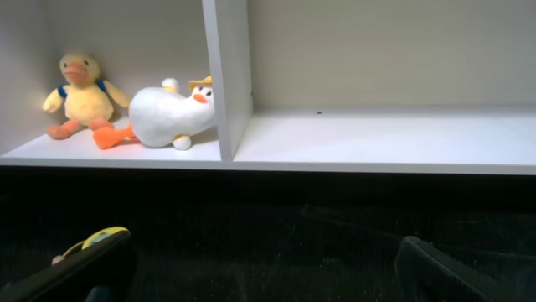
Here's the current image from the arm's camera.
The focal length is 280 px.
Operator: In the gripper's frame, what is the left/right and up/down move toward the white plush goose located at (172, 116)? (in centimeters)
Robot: 11.7 centimetres left and 4.2 centimetres down
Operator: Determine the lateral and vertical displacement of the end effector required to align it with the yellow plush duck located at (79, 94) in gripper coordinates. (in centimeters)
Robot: 27.6 centimetres left and 3.8 centimetres down
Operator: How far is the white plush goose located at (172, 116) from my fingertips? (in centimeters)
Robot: about 26.5 centimetres
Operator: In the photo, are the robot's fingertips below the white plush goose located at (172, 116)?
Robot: yes
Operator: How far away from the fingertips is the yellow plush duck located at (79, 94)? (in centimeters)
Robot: about 41.7 centimetres
